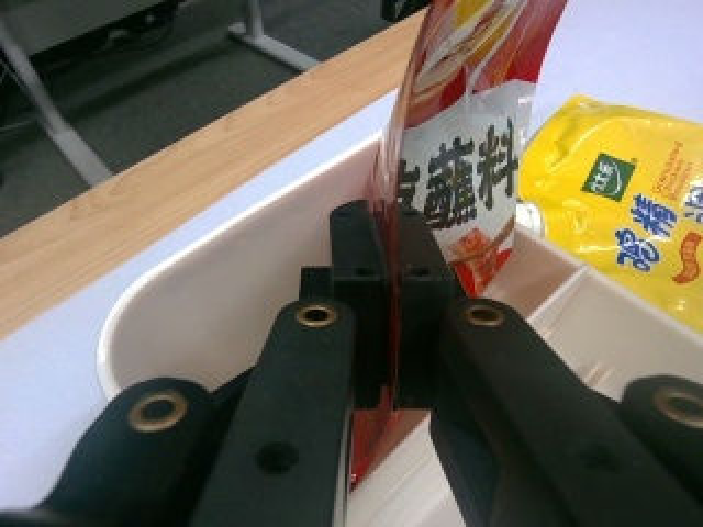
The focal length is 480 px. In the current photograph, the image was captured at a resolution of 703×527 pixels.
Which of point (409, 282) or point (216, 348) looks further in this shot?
point (216, 348)

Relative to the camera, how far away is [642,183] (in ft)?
0.813

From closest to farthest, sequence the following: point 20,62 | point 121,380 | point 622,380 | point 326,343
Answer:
1. point 326,343
2. point 121,380
3. point 622,380
4. point 20,62

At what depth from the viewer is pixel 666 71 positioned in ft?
1.122

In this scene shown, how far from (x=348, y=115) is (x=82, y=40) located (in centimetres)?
175.8

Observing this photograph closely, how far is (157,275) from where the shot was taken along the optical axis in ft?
0.387

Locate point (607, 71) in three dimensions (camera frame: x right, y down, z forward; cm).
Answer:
(18.4, -13.9, 34.5)

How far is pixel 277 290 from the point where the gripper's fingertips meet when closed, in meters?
0.056

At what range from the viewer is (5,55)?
1.235 metres

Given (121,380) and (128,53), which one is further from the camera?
(128,53)

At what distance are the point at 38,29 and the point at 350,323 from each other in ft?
5.166

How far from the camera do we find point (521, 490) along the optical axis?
0.176 ft

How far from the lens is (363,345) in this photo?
0.089 meters

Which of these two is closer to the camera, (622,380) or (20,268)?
(622,380)

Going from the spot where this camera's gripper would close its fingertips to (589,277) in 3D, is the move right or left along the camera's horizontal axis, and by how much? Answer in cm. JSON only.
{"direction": "right", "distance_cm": 8.0}

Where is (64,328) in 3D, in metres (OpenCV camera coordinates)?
(-0.136, 0.031, 0.222)

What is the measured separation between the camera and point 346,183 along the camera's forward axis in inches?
6.16

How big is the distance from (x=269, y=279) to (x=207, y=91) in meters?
1.575

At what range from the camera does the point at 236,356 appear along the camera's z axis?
151 millimetres

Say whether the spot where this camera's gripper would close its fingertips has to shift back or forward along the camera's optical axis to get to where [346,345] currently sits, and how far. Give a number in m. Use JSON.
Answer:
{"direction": "back", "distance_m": 0.037}

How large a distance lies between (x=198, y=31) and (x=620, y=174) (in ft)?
6.364

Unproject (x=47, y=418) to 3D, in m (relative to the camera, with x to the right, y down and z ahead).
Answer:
(-0.126, 0.064, 0.194)

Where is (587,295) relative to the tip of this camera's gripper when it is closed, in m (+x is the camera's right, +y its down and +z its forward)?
(0.081, 0.016, 0.063)

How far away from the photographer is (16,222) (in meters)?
1.199

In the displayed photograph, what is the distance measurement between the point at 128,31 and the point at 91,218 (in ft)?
5.997

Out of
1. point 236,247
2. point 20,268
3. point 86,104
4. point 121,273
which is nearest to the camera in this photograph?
point 236,247
